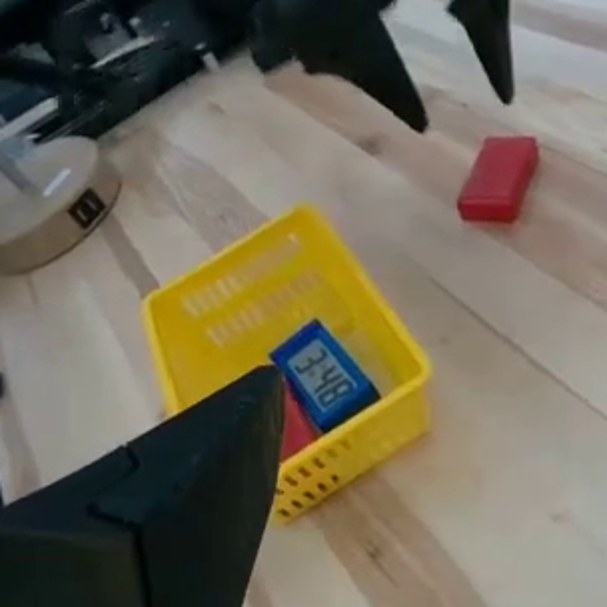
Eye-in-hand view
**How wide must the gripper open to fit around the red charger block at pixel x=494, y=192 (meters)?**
0.035 meters.

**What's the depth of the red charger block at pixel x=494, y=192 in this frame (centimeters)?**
39.3 centimeters.

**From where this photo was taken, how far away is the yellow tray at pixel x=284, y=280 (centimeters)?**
38.8 centimeters.

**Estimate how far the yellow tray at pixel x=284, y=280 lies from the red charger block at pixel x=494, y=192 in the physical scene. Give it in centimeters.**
13.7 centimeters.

